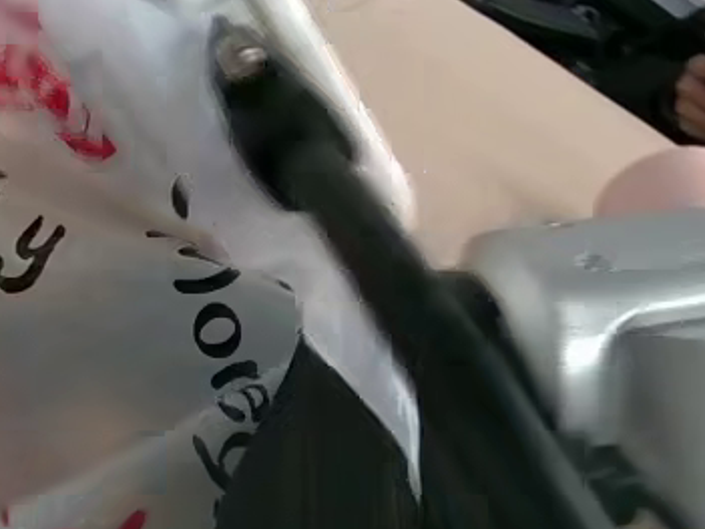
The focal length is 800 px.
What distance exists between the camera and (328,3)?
0.498 m

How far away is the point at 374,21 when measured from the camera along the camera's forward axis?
0.512m

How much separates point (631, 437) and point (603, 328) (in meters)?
0.022

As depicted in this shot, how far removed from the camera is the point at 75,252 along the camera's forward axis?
0.417ft

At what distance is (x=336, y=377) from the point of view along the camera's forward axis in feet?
0.236

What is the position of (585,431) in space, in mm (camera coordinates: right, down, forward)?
(37, 27, 129)

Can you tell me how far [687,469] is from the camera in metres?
0.134

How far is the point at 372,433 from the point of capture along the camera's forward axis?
0.225 ft

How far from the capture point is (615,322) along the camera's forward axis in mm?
129

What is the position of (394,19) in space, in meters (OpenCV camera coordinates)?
(0.028, -0.164, 0.531)

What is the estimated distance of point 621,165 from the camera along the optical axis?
53.5 centimetres

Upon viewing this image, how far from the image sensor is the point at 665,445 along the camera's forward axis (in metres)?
0.134

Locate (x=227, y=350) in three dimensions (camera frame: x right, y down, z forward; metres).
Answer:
(-0.019, 0.013, 0.116)
